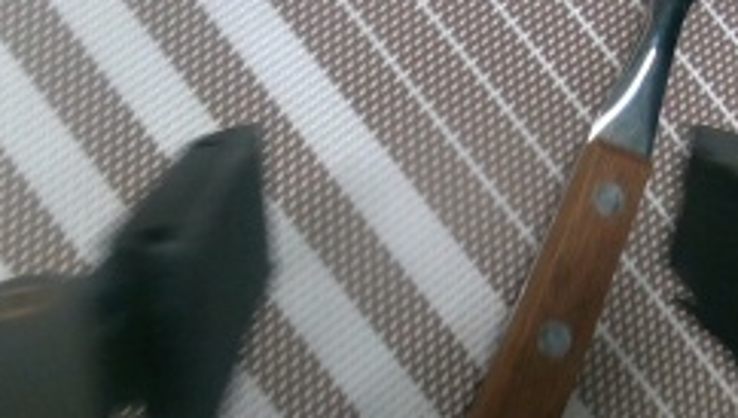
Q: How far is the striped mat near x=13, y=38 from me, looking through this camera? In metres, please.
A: Around 0.133 m.
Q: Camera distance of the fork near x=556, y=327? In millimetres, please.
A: Around 107 mm.
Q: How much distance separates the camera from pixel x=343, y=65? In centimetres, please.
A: That's 13.4 cm.
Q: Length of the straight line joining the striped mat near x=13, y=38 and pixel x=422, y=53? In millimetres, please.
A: Straight line: 78 mm.
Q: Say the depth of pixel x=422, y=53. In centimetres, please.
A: Its depth is about 13.5 cm.
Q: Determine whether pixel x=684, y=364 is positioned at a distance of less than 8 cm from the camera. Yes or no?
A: No
